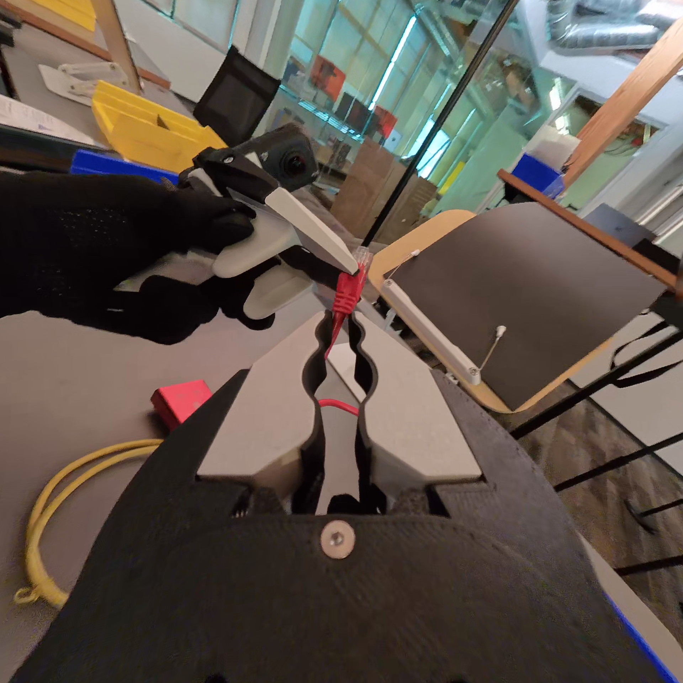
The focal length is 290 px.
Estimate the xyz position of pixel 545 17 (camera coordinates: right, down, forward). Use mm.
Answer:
(1917, -3044, 2693)

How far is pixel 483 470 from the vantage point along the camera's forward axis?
0.212ft

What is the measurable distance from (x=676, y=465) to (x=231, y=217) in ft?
17.185

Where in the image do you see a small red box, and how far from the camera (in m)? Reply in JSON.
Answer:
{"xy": [181, 402], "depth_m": 0.311}

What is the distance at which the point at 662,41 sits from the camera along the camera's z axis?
5.757 ft

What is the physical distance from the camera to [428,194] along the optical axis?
386.6cm

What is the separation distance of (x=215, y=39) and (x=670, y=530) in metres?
7.282

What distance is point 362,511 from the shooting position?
35.6 centimetres

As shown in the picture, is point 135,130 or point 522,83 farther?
point 522,83

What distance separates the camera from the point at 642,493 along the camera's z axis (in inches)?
100.30

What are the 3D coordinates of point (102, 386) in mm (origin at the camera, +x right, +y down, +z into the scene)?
(-261, 50, 313)

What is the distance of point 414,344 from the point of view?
7.747 ft

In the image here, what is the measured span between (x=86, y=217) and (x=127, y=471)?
0.782 ft

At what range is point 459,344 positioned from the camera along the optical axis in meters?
0.424

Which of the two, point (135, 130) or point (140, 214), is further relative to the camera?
point (135, 130)

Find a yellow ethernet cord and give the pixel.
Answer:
[37,536]

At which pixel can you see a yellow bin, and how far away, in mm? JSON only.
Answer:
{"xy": [148, 125], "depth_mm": 701}

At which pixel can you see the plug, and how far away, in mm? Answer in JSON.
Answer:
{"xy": [360, 258], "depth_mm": 150}

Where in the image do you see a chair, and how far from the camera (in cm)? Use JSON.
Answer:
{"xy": [517, 295], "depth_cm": 45.1}

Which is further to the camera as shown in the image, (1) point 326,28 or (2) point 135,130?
(1) point 326,28

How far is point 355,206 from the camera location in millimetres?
3492

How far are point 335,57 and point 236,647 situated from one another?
6544 millimetres
